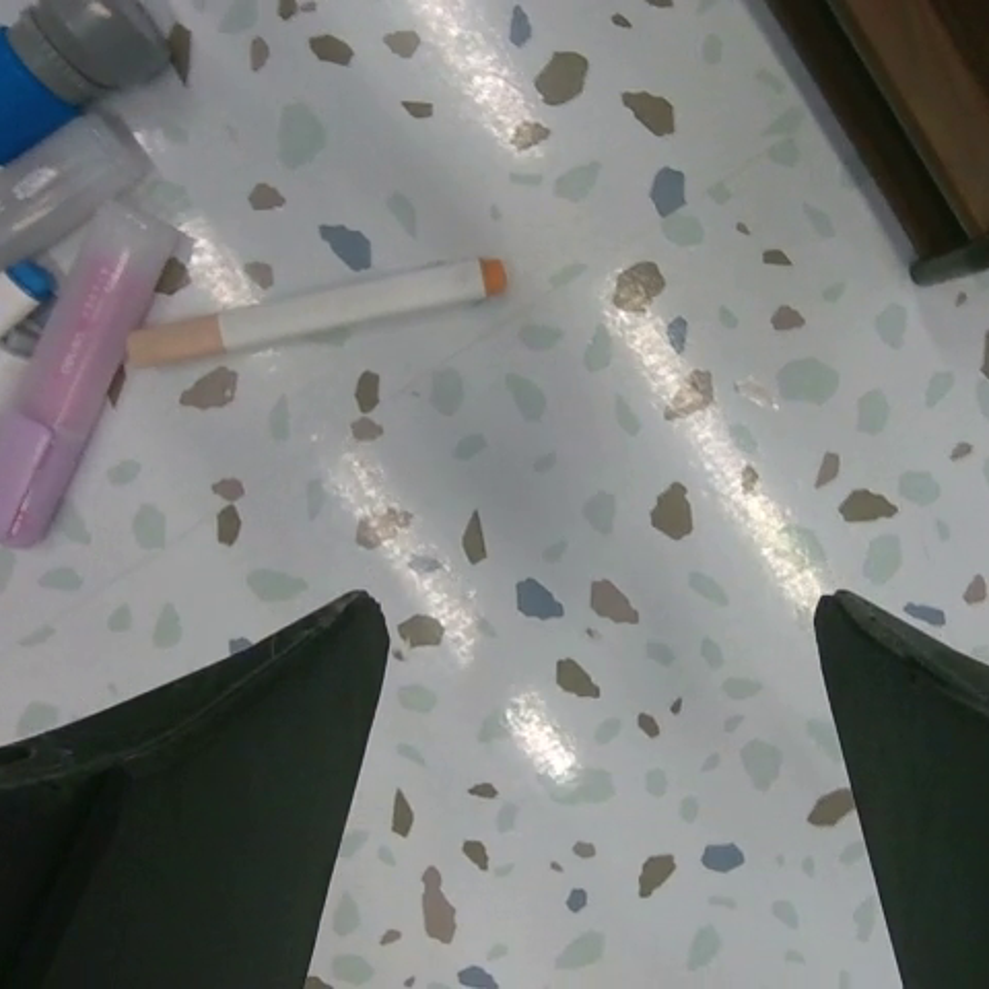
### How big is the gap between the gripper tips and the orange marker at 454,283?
Close to 15.0 cm.

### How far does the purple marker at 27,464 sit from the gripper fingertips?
My estimate: 21.3 cm.

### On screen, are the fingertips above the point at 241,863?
Yes.

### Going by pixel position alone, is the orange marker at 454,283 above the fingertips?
Yes.

